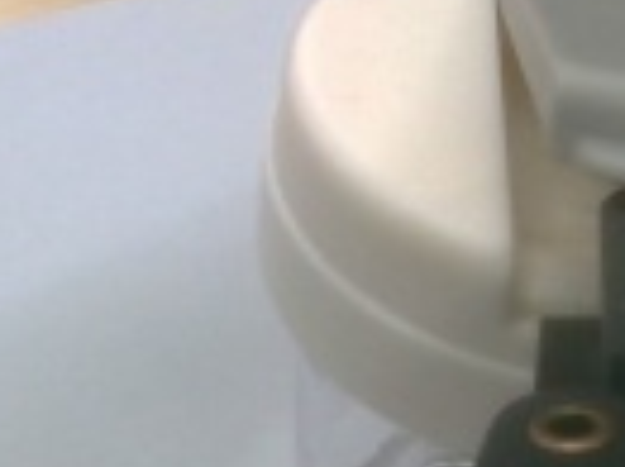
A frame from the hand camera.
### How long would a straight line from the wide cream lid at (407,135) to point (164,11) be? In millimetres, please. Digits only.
278

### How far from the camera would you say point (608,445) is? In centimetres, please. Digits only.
6.7

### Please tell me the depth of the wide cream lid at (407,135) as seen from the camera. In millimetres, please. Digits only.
99

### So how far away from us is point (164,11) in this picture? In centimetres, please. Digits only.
36.4

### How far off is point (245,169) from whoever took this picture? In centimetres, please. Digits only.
30.1

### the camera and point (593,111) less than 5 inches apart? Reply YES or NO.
YES

